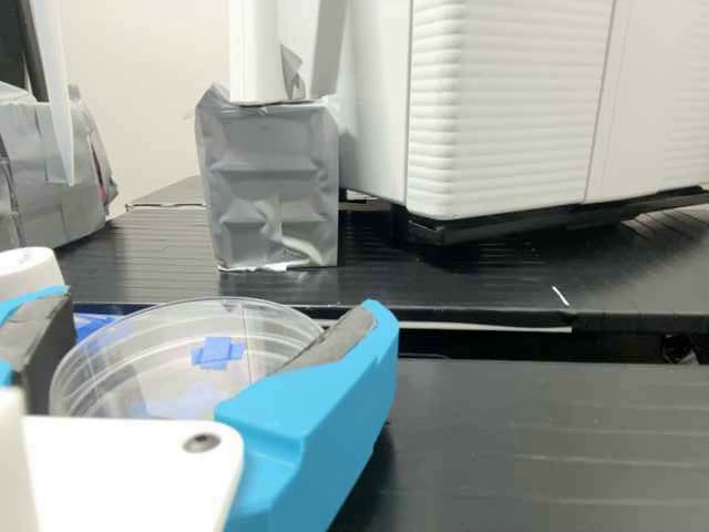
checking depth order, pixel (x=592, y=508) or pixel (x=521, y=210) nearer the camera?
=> pixel (x=592, y=508)
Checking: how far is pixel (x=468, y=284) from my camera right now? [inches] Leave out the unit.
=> 12.3
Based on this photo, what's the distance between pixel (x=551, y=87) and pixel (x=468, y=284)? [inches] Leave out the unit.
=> 5.4
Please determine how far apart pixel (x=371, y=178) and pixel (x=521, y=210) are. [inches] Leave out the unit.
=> 4.5
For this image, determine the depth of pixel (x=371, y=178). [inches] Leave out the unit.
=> 14.9
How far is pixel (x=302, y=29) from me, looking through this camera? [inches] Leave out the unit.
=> 17.4
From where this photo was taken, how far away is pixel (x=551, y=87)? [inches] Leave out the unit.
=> 12.3
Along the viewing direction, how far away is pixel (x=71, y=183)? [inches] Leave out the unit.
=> 13.2
